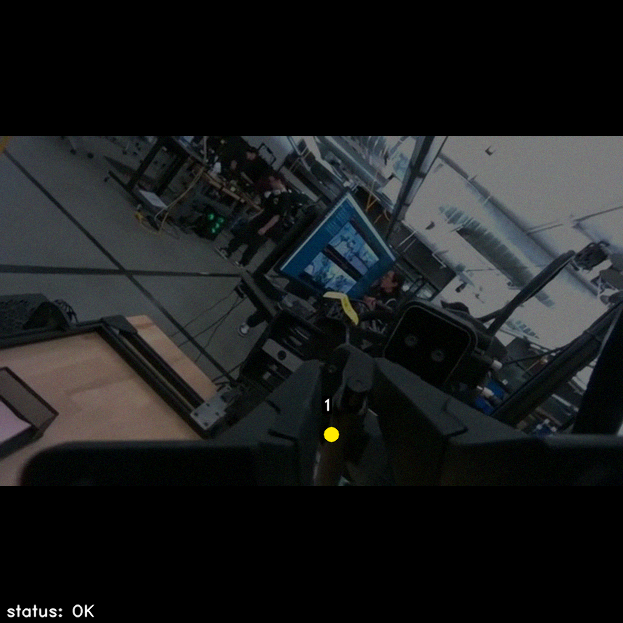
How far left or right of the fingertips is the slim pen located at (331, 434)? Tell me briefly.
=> Something like 0.4 centimetres to the left.
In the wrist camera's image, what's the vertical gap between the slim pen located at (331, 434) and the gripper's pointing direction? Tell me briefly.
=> Looks like 2.2 centimetres down.
